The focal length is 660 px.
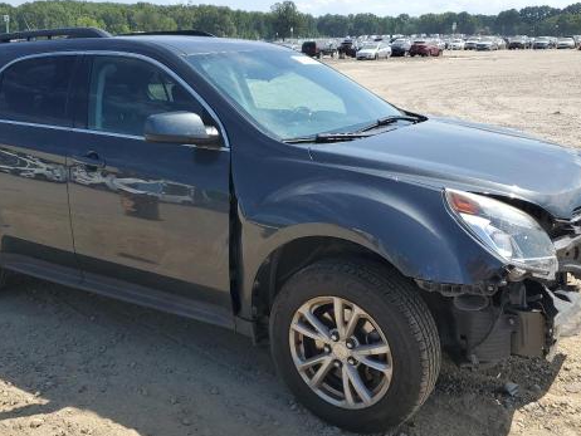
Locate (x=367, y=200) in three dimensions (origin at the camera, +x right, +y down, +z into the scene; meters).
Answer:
(0.36, -0.08, 3.11)

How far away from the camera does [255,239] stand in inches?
135

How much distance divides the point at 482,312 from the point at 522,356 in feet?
0.96

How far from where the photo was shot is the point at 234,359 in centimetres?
409

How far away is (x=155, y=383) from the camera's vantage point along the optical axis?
12.5ft

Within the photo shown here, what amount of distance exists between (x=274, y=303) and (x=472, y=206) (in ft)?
3.61

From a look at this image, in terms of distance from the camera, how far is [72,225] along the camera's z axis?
4.16 meters

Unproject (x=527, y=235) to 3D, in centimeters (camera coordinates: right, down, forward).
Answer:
(105, 8, 301)

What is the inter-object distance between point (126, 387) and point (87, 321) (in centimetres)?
106

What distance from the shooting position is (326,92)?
14.4 feet

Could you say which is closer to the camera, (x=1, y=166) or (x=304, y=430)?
(x=304, y=430)

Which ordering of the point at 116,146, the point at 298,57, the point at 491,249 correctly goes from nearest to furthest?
the point at 491,249 < the point at 116,146 < the point at 298,57

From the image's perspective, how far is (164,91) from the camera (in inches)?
152

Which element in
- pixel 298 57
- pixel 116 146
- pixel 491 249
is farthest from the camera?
pixel 298 57

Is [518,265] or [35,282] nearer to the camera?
[518,265]

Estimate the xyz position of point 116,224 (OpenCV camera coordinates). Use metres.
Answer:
(-1.04, 0.04, 3.94)

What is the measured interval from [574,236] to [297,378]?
154 centimetres

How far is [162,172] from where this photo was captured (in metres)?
3.70

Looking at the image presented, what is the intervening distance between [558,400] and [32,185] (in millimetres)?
3427

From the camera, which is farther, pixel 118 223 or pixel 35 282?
pixel 35 282

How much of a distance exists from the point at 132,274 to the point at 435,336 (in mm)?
1876

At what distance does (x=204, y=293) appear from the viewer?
371 centimetres

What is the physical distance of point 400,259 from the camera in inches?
116
